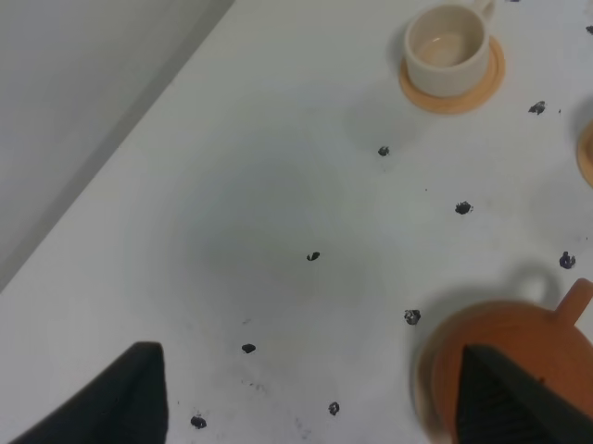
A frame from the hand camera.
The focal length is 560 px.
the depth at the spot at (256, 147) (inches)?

Estimated at 18.8 in.

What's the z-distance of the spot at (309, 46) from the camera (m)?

Roughly 0.496 m from the viewpoint.

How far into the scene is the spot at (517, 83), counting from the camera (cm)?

41.8 cm.

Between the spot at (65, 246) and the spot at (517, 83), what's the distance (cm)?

roughly 40.0 cm

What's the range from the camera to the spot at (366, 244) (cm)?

The depth is 41.4 cm.

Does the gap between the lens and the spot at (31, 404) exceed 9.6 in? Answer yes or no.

yes

